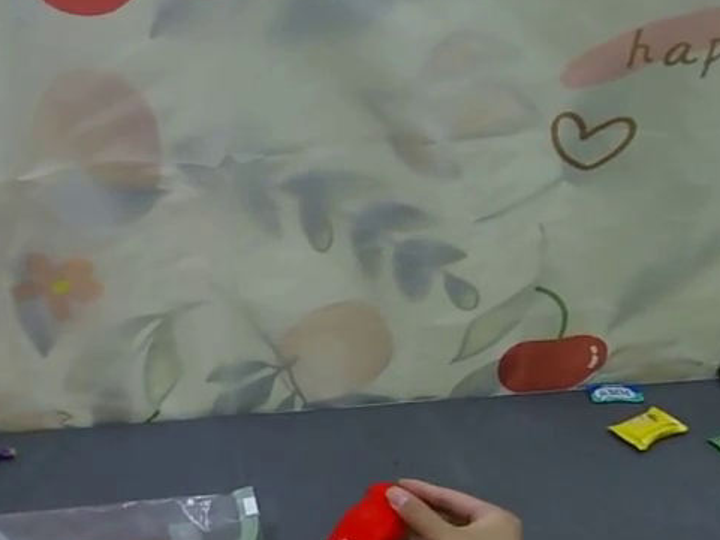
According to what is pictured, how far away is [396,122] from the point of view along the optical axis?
57.2 cm

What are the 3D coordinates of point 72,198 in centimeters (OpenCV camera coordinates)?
(-21.1, -6.1, 53.1)

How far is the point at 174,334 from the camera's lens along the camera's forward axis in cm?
63.8

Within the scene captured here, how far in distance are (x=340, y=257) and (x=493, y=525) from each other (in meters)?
0.25

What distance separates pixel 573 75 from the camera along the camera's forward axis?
1.935 ft

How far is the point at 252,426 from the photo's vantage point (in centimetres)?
70.6

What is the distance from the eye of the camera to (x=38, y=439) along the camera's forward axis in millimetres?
651

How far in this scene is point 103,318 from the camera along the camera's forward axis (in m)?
0.60

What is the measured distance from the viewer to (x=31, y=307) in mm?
572

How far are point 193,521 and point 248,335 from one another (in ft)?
0.62

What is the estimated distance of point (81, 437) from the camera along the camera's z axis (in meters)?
0.66

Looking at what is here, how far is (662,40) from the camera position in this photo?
1.904ft

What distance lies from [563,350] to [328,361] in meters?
0.22

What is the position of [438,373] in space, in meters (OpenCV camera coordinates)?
(0.071, 0.109, 0.739)

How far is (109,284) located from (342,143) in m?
0.22

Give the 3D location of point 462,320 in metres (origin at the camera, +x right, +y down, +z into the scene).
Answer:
(0.086, 0.051, 0.700)
